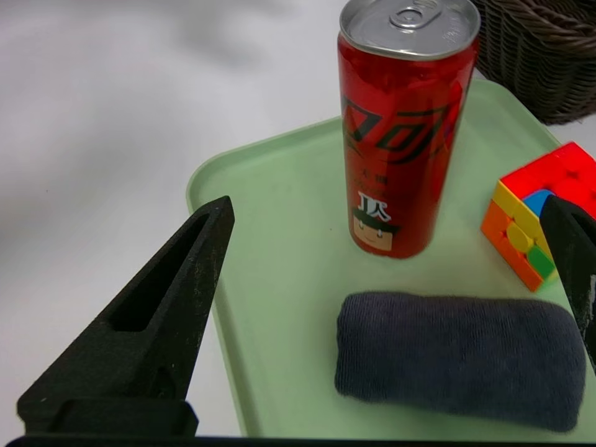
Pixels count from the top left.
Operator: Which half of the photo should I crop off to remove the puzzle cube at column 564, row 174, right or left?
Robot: right
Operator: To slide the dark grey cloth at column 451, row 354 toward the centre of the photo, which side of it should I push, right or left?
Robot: right
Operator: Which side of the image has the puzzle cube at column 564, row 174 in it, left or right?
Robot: right
